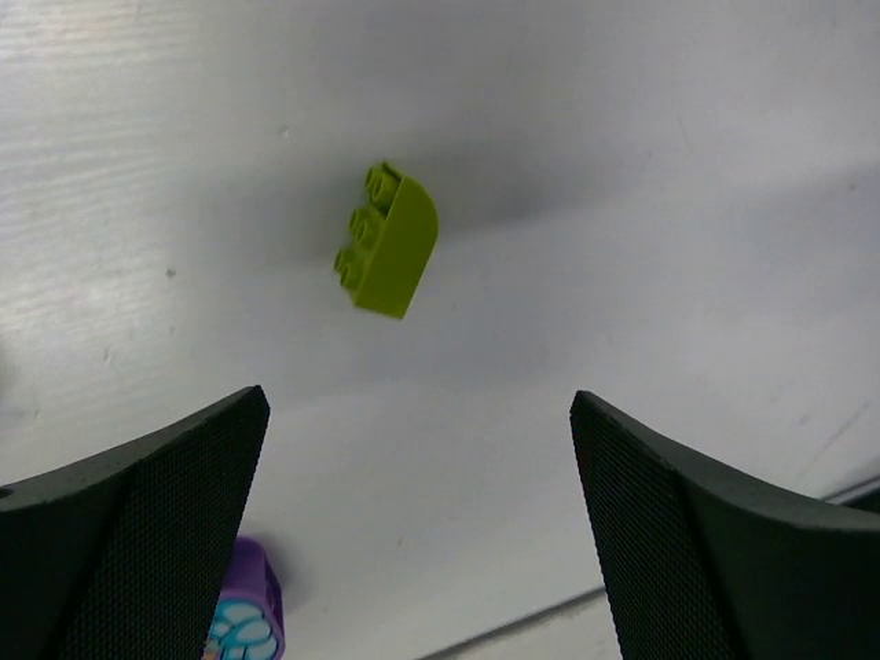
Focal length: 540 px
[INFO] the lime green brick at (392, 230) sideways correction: 1.0 cm to the left
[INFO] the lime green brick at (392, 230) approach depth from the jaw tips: 5.6 cm
